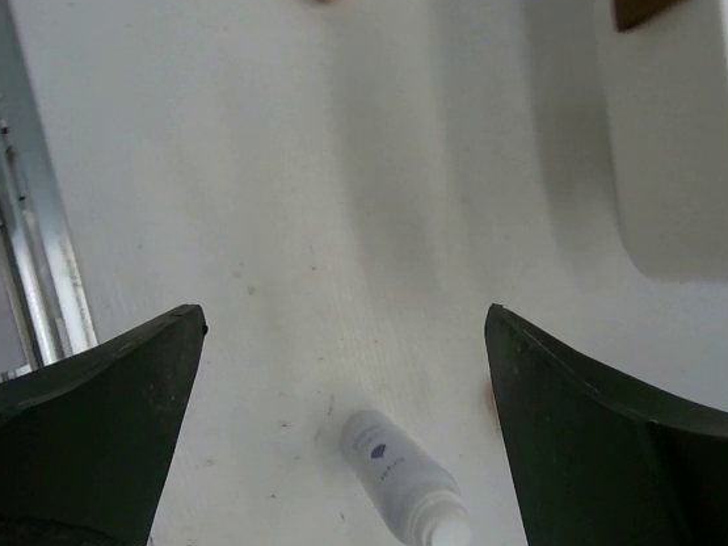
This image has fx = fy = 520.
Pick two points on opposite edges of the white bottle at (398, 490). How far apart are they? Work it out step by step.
Actual size ≈ 4.2 cm
Opposite edges: (375, 505), (439, 465)
Size in the image = √((439 − 375)² + (505 − 465)²) = 75 px
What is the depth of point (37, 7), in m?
0.34
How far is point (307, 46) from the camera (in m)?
0.38
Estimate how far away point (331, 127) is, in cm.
38.5
